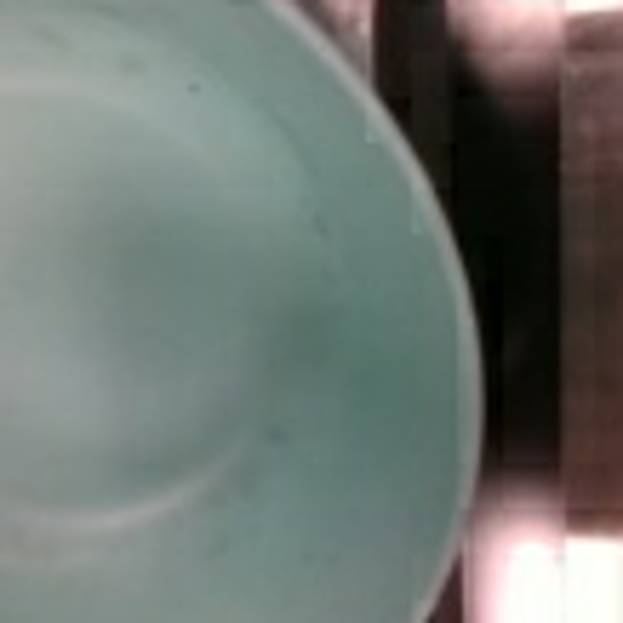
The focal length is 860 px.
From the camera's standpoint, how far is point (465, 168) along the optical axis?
0.449ft

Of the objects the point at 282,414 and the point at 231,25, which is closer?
the point at 231,25

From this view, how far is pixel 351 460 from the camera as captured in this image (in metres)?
0.14

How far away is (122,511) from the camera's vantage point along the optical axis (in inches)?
6.21

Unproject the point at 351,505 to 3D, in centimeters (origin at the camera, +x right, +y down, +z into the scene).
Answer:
(0.6, 3.1, 13.6)

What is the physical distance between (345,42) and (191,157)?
3.0 centimetres

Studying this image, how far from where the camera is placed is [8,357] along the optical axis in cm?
15.6

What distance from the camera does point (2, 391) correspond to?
158 mm

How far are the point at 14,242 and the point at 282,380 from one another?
0.167 ft

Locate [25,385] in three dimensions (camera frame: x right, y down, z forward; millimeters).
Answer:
(-51, 13, 157)

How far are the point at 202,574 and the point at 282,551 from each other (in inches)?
0.63

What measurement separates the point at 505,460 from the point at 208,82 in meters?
0.08

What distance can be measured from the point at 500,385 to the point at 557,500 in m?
0.02

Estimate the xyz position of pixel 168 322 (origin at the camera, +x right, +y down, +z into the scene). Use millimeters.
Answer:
(-25, 2, 151)

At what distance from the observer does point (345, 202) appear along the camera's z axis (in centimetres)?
12.4

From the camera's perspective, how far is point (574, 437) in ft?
0.48

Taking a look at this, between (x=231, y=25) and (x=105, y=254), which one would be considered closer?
(x=231, y=25)

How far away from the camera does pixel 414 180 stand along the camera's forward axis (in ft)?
0.32

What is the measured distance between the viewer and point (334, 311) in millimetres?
141

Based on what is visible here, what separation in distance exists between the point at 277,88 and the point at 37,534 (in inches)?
3.69
